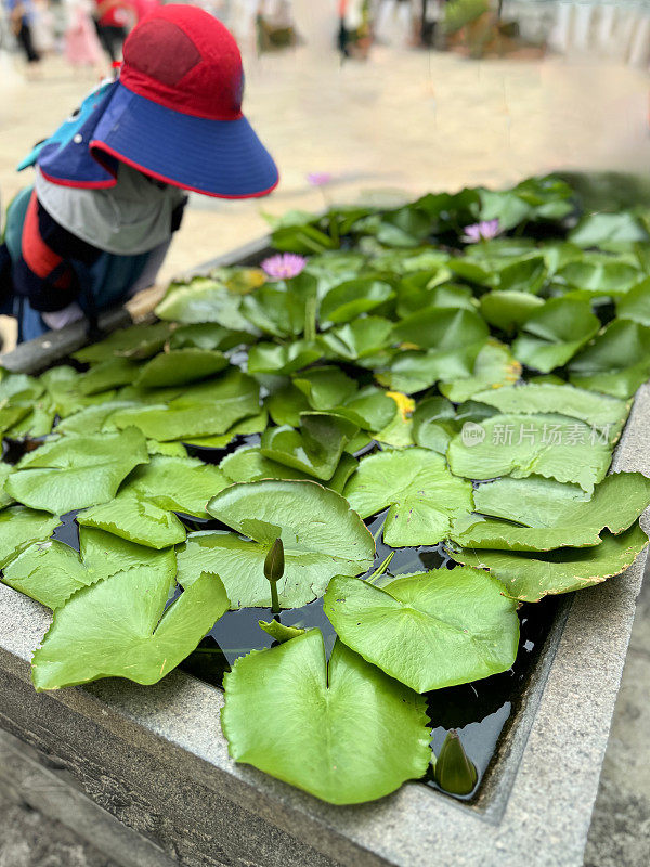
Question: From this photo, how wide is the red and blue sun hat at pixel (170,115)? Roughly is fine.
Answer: Approximately 1 foot.

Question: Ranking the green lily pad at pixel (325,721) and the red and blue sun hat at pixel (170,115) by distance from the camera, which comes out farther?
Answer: The red and blue sun hat.

